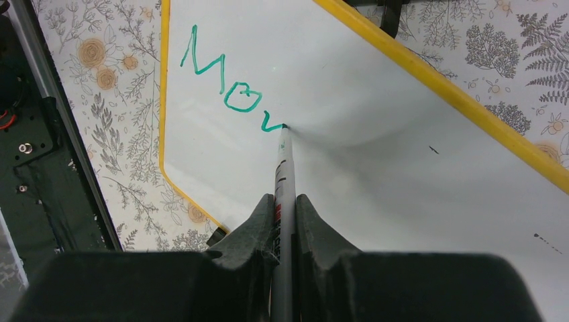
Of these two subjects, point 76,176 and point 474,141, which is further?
point 76,176

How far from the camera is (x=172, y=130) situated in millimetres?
264

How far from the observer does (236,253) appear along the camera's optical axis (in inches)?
2.93

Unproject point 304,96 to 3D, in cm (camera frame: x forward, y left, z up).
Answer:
(16.0, -0.9, 3.7)

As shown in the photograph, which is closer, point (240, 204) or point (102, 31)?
point (240, 204)

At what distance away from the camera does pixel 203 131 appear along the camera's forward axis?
0.238 meters

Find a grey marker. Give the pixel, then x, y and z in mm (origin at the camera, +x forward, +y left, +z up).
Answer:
[284, 174], at (145, 1, -5)

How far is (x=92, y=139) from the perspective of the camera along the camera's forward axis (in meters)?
0.382

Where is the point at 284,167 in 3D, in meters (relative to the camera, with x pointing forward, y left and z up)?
(0.150, 0.001, -0.002)

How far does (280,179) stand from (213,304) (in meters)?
0.103

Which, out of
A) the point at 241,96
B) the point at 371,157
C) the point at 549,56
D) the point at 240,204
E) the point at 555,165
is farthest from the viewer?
the point at 549,56

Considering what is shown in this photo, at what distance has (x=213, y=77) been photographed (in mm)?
191

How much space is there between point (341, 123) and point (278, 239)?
0.077 m

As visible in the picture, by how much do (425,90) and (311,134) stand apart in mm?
70

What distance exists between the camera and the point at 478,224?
15.0 centimetres

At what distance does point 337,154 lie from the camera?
6.86 inches

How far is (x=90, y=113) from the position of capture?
38.3 centimetres

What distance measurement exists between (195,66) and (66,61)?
314mm
